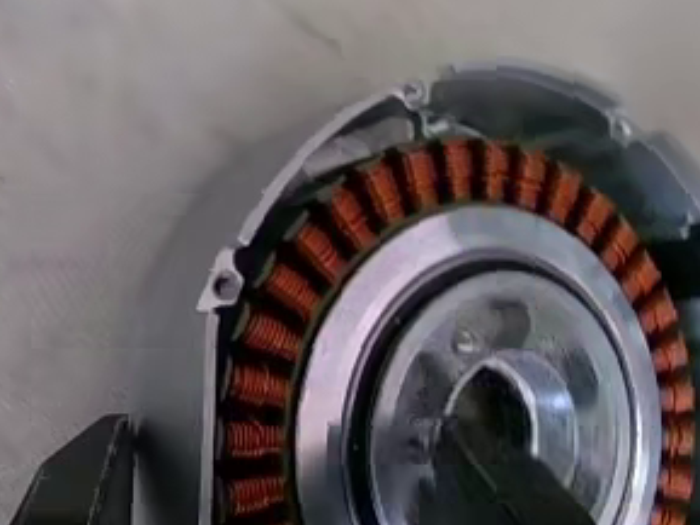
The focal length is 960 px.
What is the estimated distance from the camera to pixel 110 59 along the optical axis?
0.12m

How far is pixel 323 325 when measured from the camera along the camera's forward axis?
108mm

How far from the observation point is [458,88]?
0.407 ft

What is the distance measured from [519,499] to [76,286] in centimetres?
6.2

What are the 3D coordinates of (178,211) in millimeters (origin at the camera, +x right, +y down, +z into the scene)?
(-23, -7, 128)

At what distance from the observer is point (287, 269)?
0.11 meters

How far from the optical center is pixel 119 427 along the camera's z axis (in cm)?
9.3

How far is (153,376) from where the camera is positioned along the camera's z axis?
103mm

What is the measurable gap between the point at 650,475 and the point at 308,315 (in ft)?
0.16

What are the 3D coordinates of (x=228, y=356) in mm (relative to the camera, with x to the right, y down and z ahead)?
(-13, 10, 102)

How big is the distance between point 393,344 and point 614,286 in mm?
32

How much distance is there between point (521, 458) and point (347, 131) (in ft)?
0.14

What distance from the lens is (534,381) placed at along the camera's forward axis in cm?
11.8

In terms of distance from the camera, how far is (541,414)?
118mm

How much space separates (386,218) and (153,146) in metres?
0.04

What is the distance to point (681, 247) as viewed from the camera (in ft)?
0.44

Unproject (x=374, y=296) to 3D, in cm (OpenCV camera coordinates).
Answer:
(0.2, 0.4, 10.9)
